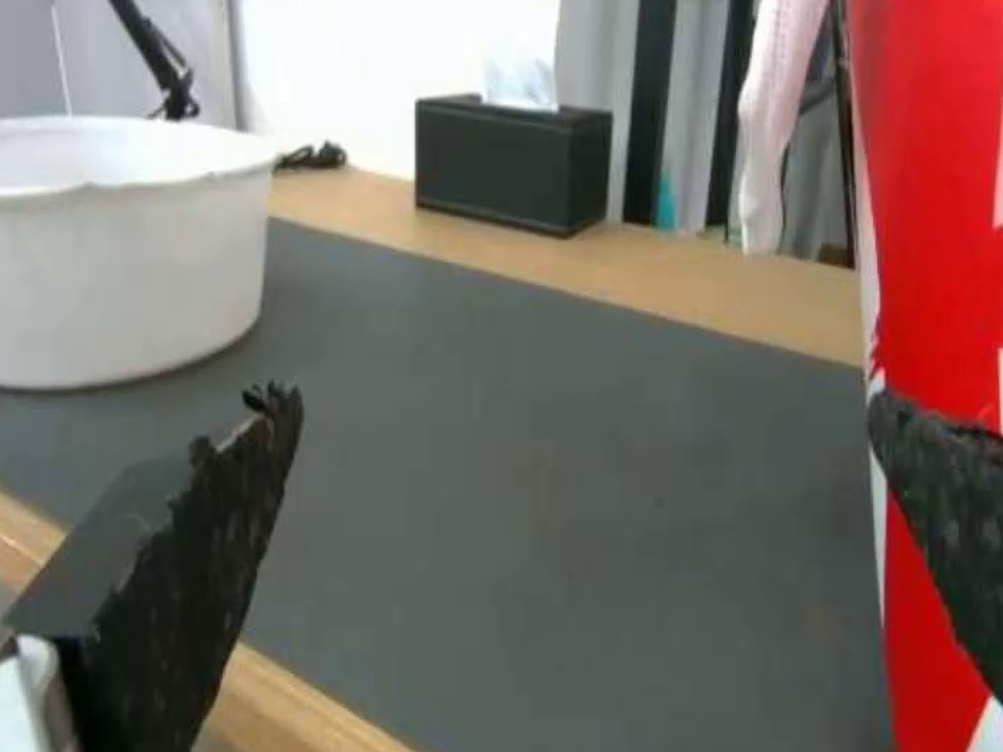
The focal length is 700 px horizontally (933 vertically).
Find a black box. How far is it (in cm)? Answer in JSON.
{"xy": [514, 166], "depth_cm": 75.9}
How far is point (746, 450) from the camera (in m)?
0.41
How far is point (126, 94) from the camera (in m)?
1.12
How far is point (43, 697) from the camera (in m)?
0.07
